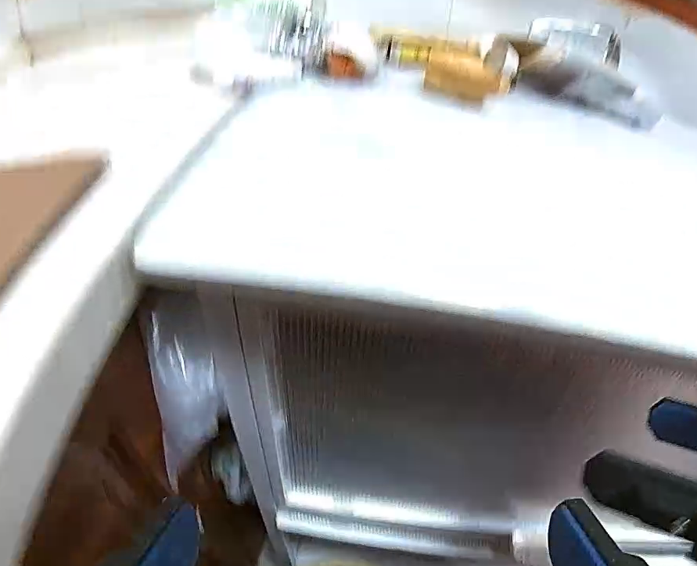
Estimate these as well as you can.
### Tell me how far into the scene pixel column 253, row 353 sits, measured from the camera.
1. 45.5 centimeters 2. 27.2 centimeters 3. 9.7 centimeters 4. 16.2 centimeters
2

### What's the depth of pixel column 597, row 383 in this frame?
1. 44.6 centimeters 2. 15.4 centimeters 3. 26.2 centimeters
3

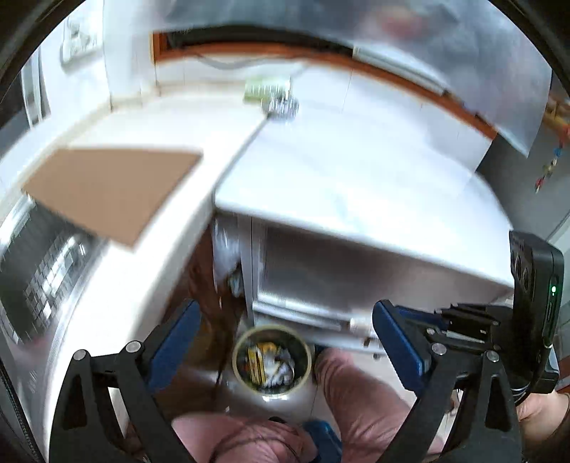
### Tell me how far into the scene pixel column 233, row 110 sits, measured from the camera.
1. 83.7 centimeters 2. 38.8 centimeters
2

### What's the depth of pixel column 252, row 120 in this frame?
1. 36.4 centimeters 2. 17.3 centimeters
1

